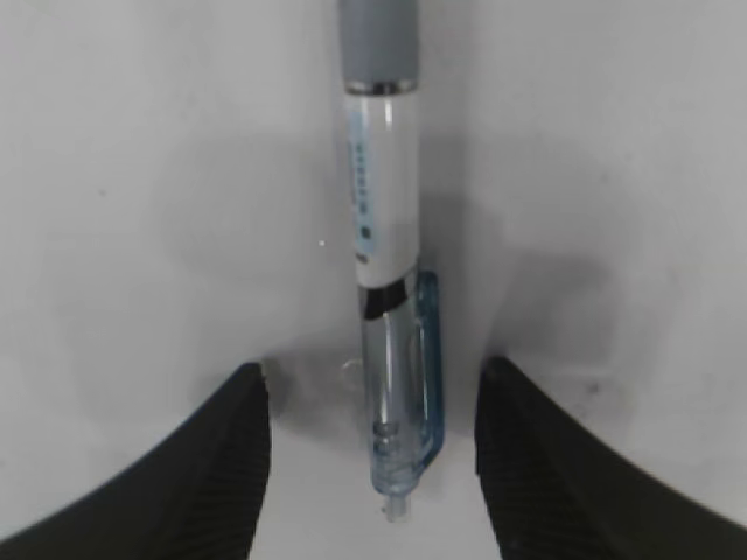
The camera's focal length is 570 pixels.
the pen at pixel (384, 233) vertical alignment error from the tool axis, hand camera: up 37 millimeters
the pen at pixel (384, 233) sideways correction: right 2 millimeters
